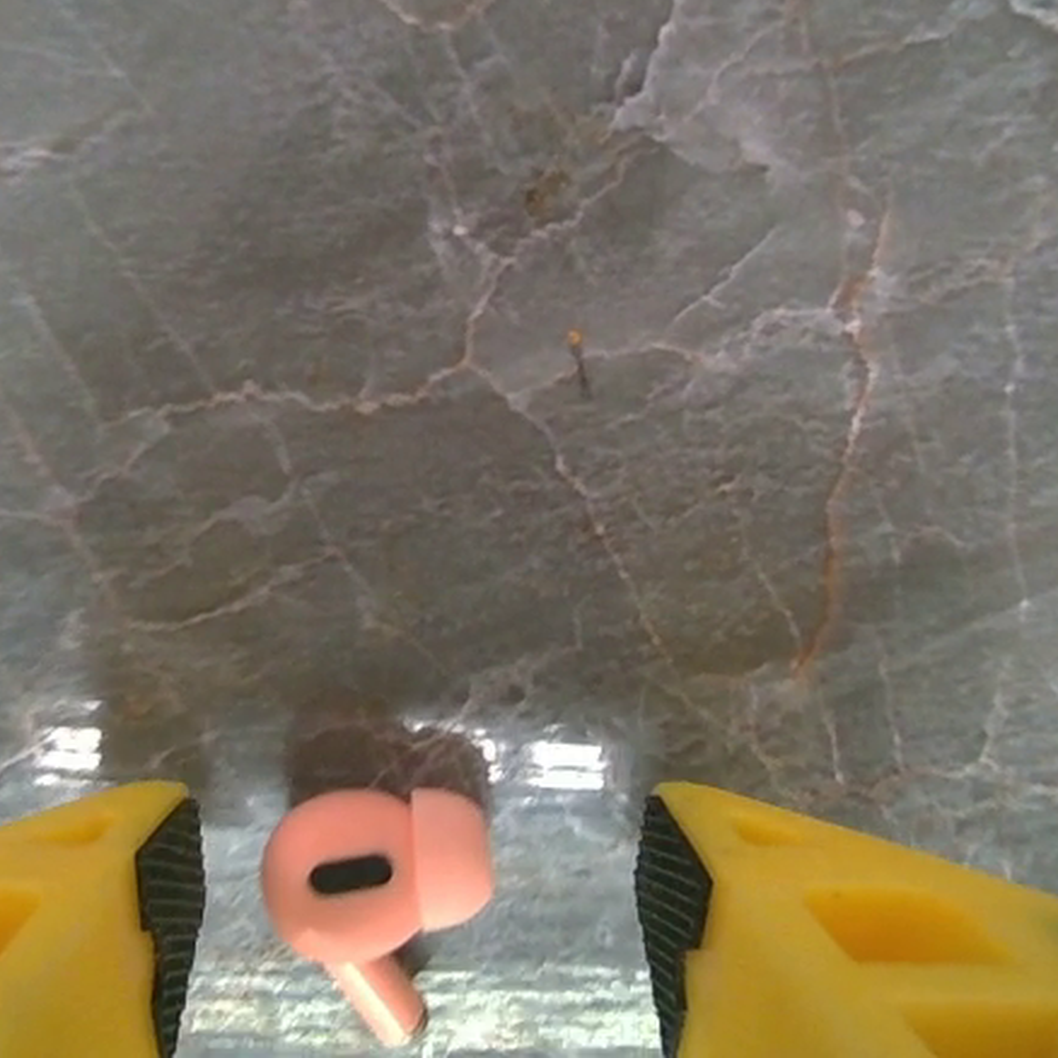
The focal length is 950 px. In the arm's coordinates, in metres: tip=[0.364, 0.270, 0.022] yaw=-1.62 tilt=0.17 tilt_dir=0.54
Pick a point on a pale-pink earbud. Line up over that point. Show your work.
Pale-pink earbud: at (361, 865)
Spot straight below the gripper: (421, 825)
Gap right in the picture ≈ -0.005 m
Gap up in the picture ≈ 0.002 m
Picture right, in the arm's axes = (cos(yaw), sin(yaw)) = (cos(-1.62), sin(-1.62)) = (-0.049, -0.999)
Picture up, in the arm's axes = (-sin(yaw), cos(yaw)) = (0.999, -0.049)
Move = gap right × picture right + gap up × picture up = -0.005 × (-0.049, -0.999) + 0.002 × (0.999, -0.049) = (0.002, 0.005) m
Target = tip + move = (0.364, 0.270) + (0.002, 0.005) = (0.366, 0.275) m
Distance to move = √(0.002² + 0.005²) = 0.005 m
Already lined up (within 0.02 m)? 0.005 < 0.02, so yes
